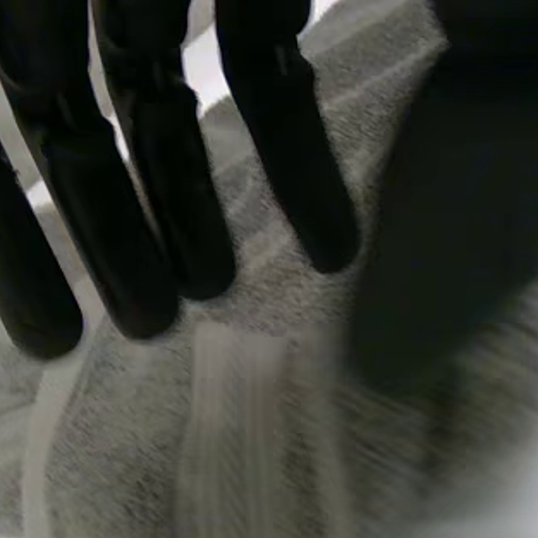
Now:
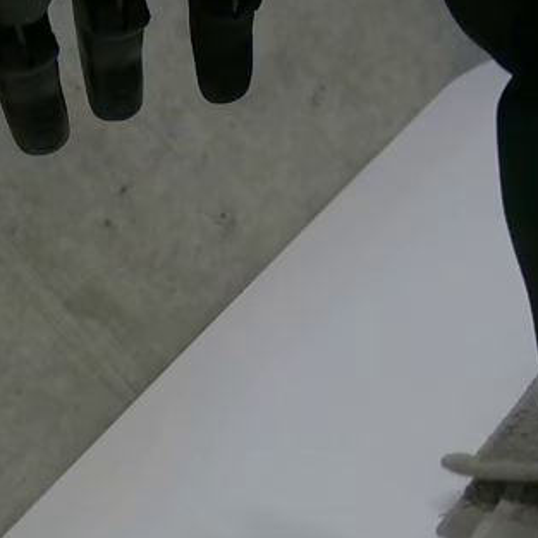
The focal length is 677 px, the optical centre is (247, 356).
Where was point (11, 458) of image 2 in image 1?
out of view
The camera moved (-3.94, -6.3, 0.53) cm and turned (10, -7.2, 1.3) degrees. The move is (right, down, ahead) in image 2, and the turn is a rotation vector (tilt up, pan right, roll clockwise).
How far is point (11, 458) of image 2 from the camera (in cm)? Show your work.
In image 1: out of view, so can't triangulate
Depth: about 63.2 cm
